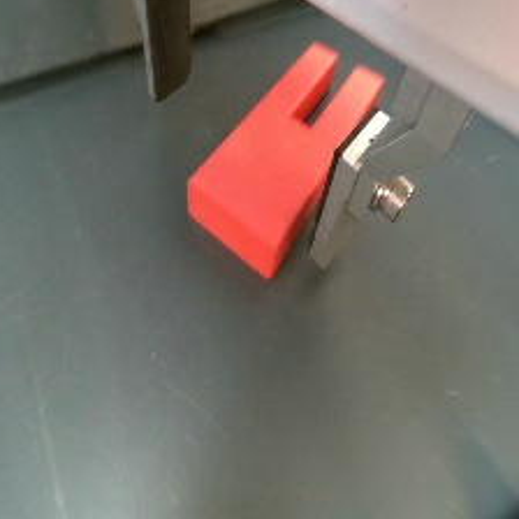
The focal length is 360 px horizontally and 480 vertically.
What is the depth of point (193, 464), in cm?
10.3
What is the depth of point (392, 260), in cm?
14.1
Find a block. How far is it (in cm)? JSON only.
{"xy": [258, 191], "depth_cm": 13.4}
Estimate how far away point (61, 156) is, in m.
0.163
